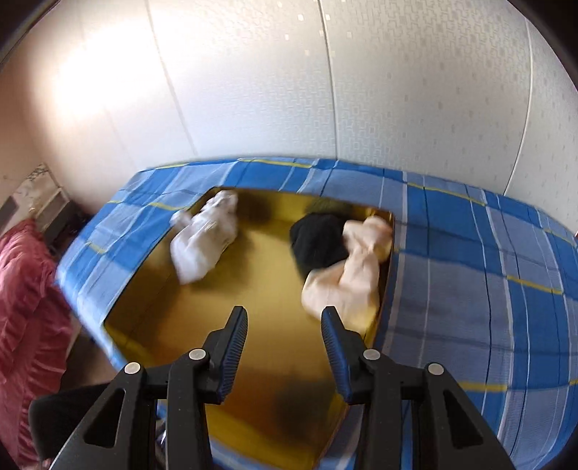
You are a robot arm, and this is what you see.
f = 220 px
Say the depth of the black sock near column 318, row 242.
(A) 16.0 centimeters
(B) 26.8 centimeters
B
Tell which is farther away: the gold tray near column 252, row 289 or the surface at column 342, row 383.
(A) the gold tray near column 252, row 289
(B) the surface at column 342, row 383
A
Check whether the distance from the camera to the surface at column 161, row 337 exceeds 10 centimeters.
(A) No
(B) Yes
B
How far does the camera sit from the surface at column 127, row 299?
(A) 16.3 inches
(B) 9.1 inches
B
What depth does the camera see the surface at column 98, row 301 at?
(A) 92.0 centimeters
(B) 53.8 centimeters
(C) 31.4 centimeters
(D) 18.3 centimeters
C
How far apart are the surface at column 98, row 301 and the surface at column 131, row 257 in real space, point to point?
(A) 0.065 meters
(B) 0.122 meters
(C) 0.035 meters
B
